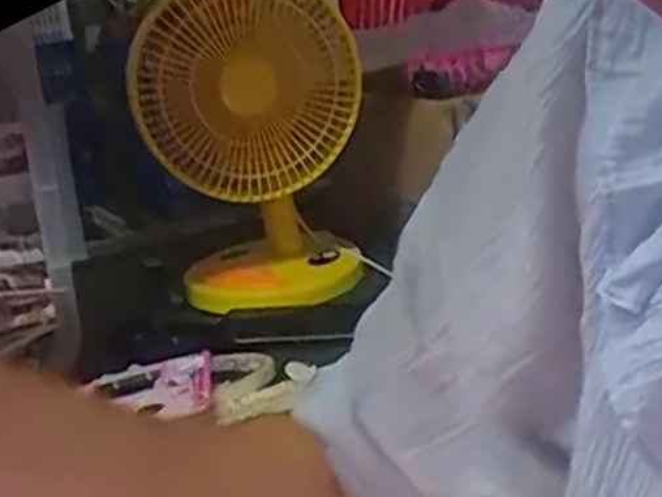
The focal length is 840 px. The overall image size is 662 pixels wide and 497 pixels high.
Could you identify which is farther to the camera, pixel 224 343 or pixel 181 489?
pixel 224 343

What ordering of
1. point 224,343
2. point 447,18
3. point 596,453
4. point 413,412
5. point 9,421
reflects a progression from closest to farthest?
point 9,421 < point 596,453 < point 413,412 < point 224,343 < point 447,18

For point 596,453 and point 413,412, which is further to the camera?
point 413,412

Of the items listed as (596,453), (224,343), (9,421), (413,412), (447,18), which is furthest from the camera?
(447,18)

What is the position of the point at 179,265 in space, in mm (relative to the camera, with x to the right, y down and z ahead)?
(-196, 22, 1083)

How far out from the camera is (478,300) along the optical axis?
29.4cm

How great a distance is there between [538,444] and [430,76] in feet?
2.49

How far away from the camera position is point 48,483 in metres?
0.25

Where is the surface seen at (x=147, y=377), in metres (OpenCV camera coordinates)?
(-0.154, 0.109, 0.703)

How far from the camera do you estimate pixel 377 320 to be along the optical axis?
346 millimetres

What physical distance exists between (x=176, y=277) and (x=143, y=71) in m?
0.34

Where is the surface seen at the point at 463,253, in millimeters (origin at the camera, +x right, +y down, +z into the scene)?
(47, 2, 304)

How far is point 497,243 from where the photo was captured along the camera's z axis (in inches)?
11.52

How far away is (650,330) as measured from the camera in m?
0.24

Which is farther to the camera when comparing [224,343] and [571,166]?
[224,343]

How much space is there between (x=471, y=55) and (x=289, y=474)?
2.577ft

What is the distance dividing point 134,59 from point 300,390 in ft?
1.08

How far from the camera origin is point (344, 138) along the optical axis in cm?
84.8

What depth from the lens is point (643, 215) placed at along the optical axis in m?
0.25

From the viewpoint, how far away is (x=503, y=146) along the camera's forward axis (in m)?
0.29

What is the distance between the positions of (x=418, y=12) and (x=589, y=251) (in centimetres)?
215.2

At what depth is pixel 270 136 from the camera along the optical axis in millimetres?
828
